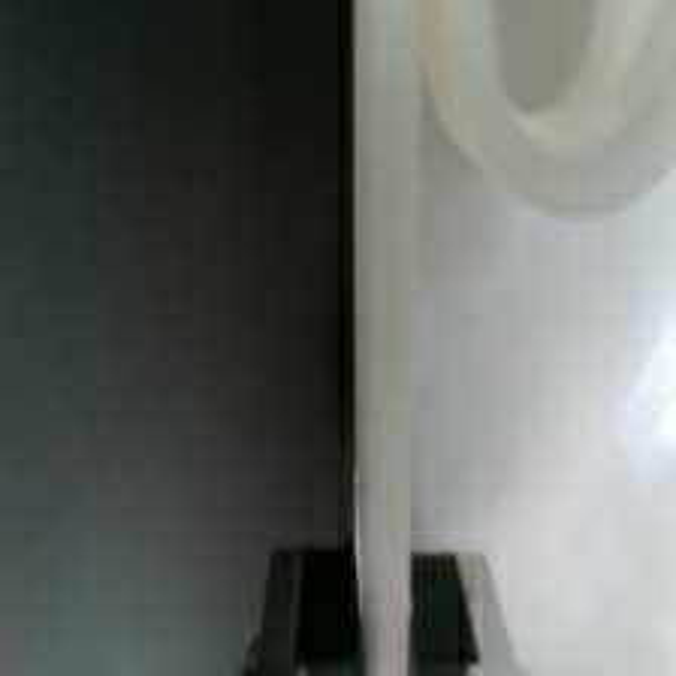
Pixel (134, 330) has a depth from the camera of 93 millimeters.
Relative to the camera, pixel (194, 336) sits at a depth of 93 millimeters.
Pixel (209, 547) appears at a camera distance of 101 millimeters.
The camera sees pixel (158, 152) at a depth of 87 millimeters.
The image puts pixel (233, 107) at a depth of 85 millimeters.
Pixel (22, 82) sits 85 millimeters from the camera.
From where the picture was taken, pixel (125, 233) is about 90 millimeters away.
